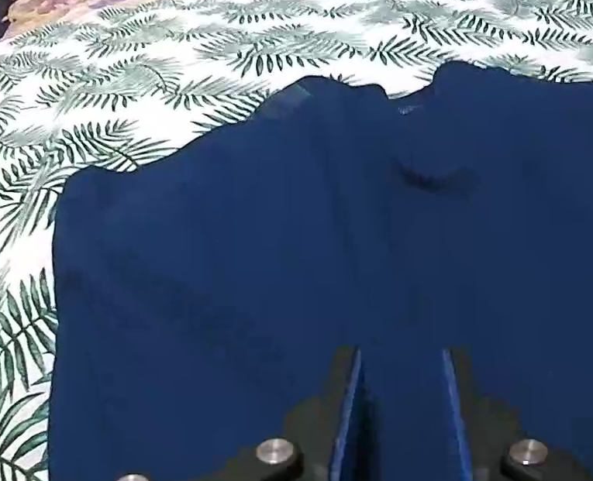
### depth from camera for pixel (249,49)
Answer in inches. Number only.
20.8

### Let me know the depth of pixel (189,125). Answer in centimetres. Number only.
39.2

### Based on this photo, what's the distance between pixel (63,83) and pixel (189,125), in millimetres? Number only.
261

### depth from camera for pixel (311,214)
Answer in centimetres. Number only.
22.5

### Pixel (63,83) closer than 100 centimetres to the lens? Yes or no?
Yes

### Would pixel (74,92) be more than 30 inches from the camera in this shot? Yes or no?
No

